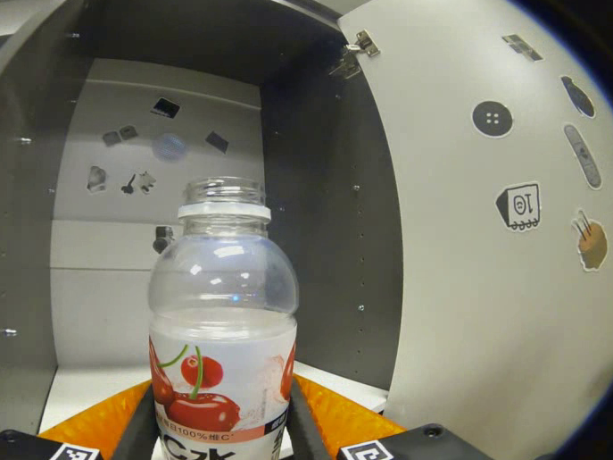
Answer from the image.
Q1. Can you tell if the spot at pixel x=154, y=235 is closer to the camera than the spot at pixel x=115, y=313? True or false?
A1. False

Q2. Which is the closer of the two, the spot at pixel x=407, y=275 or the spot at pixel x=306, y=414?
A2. The spot at pixel x=306, y=414

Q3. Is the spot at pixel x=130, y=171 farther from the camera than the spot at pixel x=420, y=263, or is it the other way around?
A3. The spot at pixel x=130, y=171

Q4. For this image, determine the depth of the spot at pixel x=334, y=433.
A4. Approx. 3.2 inches

